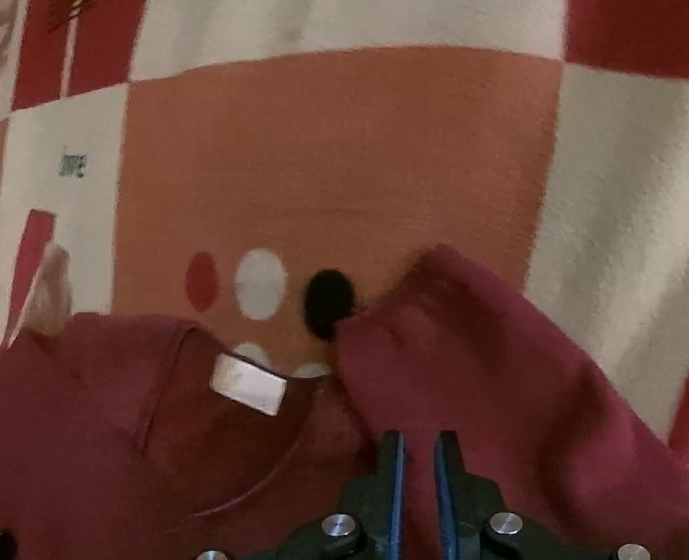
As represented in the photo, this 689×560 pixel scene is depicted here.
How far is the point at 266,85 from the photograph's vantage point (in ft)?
0.61

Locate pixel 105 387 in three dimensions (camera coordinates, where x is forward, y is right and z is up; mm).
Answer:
(225, -155, -61)

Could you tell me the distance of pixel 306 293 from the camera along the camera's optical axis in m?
0.20

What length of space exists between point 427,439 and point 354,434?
33 mm

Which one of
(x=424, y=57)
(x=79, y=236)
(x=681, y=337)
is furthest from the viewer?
(x=79, y=236)

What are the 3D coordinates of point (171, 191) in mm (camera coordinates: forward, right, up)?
(223, -101, 53)

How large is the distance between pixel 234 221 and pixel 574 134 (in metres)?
0.16

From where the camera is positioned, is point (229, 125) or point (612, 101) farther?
point (229, 125)

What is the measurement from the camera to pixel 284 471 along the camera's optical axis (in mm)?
164

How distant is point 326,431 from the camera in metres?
0.17

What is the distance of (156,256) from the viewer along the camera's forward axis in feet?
0.78

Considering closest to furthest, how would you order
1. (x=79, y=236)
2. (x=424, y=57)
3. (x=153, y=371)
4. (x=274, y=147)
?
1. (x=424, y=57)
2. (x=274, y=147)
3. (x=153, y=371)
4. (x=79, y=236)

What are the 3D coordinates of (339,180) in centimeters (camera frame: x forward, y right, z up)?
(18.1, -0.3, 4.4)

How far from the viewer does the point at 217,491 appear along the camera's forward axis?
6.45 inches

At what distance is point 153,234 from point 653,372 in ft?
0.89

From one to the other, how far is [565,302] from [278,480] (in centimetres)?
14.2

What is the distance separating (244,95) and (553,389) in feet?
0.64

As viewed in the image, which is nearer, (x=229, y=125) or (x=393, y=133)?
(x=393, y=133)

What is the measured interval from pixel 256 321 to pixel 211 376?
0.04 metres

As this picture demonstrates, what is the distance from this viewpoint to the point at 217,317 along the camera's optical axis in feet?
0.74

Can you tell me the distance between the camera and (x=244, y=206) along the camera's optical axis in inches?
8.09

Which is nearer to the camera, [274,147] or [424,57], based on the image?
[424,57]

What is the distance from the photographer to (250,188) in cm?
20.2
